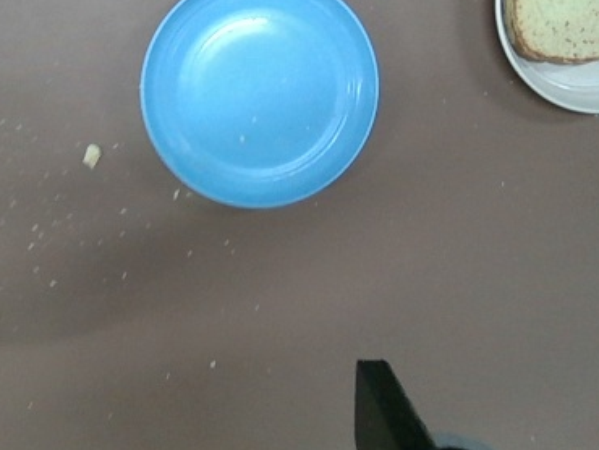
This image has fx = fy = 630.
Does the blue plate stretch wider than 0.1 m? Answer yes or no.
Yes

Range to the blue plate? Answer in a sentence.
The z-distance from the camera to the blue plate is 0.534 m.

